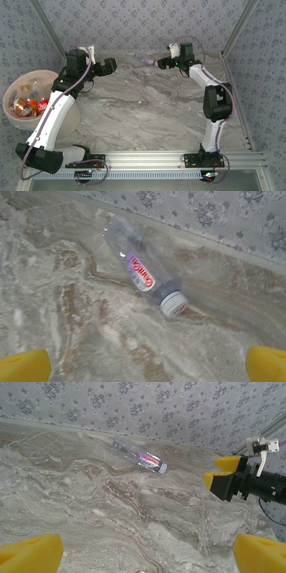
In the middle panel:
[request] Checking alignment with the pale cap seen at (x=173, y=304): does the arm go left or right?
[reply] right
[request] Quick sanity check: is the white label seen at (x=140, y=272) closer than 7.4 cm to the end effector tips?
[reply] no
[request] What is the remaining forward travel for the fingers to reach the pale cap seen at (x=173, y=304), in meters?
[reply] around 0.134 m
